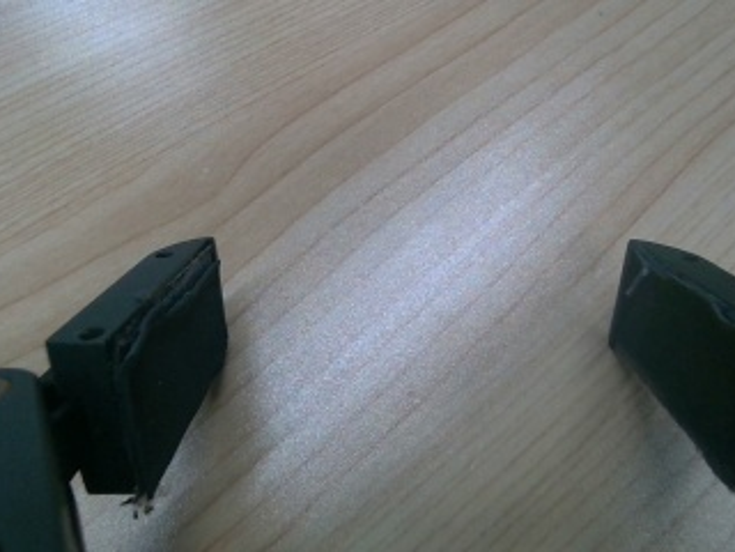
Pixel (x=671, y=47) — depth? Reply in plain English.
5.5 in.
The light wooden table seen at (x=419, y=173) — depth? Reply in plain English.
4.8 in.
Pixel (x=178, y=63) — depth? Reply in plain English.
5.5 in.
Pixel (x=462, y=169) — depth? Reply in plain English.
4.9 in.
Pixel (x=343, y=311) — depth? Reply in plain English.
4.3 in.
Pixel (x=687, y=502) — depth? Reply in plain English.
3.6 in.
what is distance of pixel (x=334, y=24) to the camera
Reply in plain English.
It's 5.7 in away.
